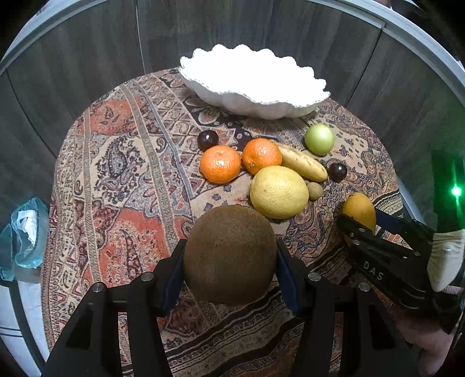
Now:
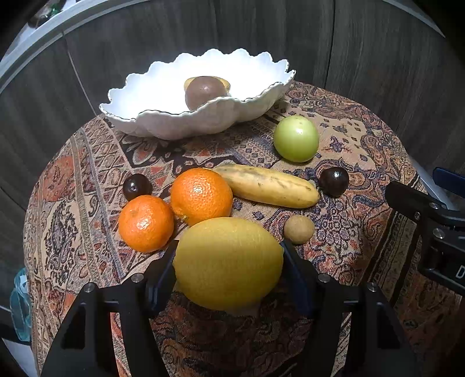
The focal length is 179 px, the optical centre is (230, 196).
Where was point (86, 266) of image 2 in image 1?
[153, 188]
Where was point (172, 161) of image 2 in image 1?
[234, 129]
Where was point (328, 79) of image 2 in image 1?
[351, 100]
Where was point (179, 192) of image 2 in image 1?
[252, 149]
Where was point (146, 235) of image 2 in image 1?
[224, 171]
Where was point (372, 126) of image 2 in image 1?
[373, 146]
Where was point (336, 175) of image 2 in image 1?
[340, 168]
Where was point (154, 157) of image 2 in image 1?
[218, 122]
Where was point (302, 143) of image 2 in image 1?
[323, 143]
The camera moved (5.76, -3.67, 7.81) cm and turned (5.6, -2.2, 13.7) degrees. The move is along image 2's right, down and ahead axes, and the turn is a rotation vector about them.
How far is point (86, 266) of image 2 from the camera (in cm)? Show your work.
Match in image 1: (153, 188)
Lens distortion: too large to triangulate
Depth ≈ 12.0 cm
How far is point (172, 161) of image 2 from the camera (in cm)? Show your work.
Match in image 1: (234, 129)
Lens distortion: small
Without the rotation = (234, 129) rotated by (-5.6, 2.2, -13.7) degrees = (227, 148)
Disparity in x = 227 - 172 = 55 px
Pixels from centre = 227 - 230 = -3 px
Depth = (focal length × move right - pixels from centre × move ahead) / disparity = (179 × 5.76 - (-3) × 7.81) / 55 = (1031.04 - (-23.43)) / 55 = 1054.47 / 55 = 19.2 cm
